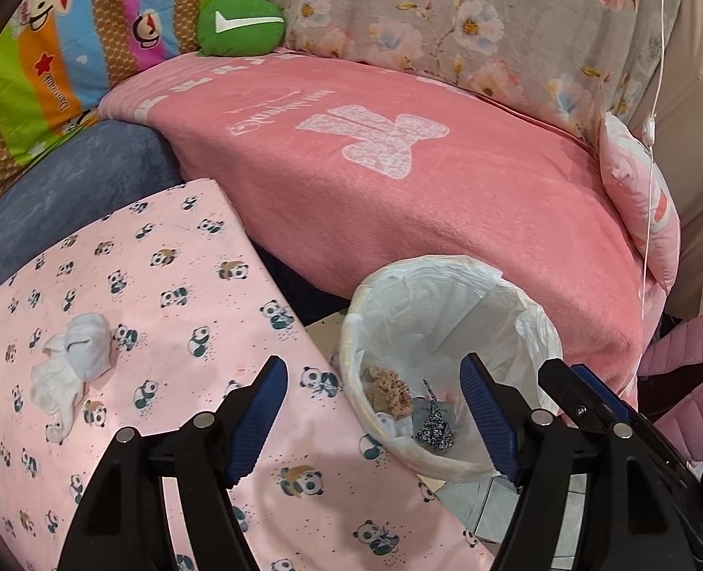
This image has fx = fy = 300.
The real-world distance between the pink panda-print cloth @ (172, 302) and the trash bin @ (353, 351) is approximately 0.200 meters.
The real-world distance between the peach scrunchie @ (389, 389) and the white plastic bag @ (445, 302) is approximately 0.155 meters.
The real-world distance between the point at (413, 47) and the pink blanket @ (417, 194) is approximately 0.714 meters.
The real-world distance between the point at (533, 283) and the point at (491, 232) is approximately 0.087 meters.
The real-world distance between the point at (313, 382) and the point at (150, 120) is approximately 0.707 meters.
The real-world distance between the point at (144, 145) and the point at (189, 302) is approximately 0.532 meters.
